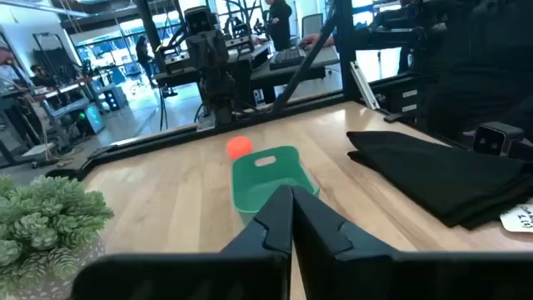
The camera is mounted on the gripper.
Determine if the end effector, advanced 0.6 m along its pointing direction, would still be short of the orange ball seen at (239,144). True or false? false
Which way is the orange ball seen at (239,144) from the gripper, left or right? left
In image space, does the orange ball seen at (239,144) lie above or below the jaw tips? above
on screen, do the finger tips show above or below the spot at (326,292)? above
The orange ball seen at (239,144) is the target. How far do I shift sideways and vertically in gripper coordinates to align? left: 0.070 m; down: 0.113 m
